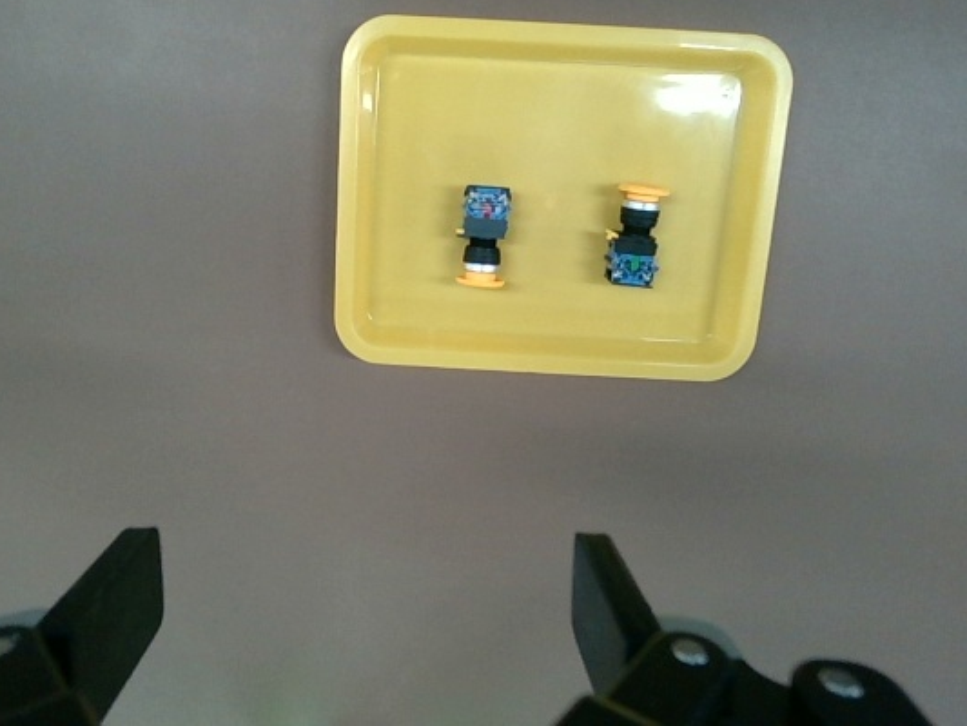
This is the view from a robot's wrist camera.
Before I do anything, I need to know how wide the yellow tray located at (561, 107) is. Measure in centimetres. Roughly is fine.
34cm

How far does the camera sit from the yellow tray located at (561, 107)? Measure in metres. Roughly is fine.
0.55m

